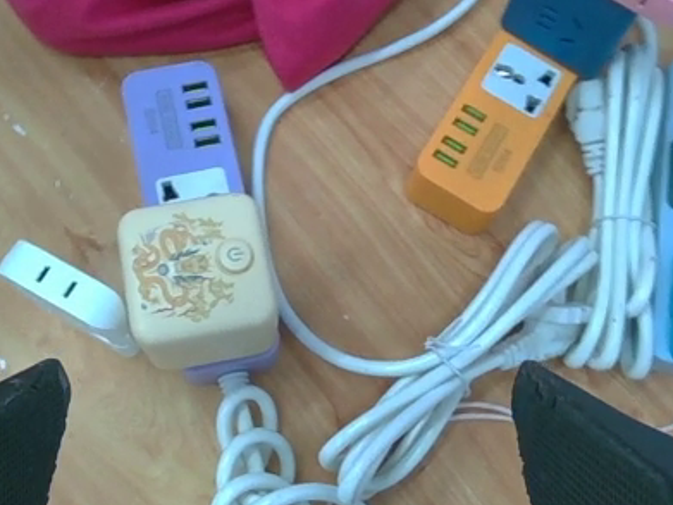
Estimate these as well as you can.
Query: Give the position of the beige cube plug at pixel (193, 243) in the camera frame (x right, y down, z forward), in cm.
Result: (-4.8, -1.5, 28.7)
